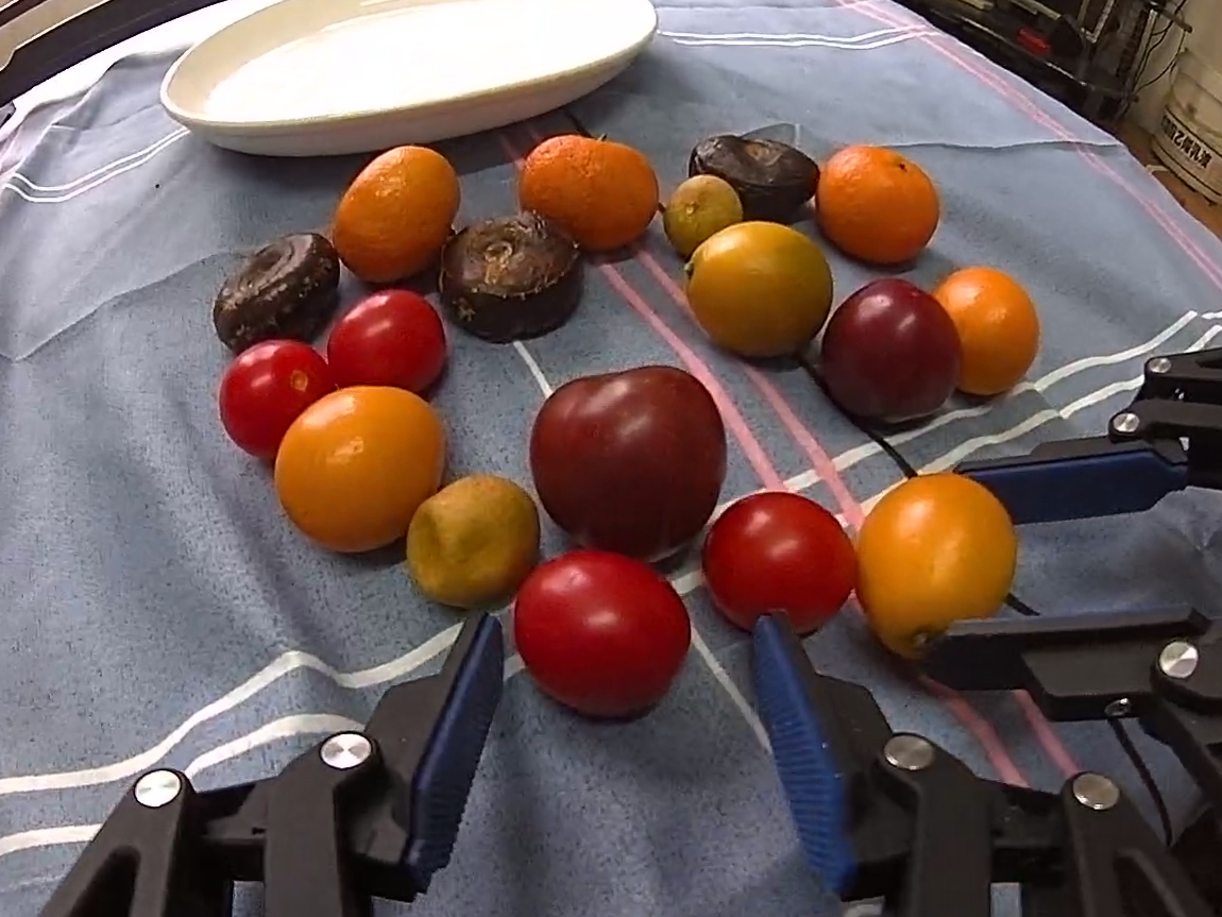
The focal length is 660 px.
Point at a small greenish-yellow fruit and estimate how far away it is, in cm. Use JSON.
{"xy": [474, 540], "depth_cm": 12.0}
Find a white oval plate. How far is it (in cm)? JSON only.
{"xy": [413, 58], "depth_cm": 28.4}
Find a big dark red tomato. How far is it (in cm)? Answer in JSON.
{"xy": [629, 459], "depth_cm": 11.9}
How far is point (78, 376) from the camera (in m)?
0.154
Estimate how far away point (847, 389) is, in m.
0.160
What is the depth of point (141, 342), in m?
0.164
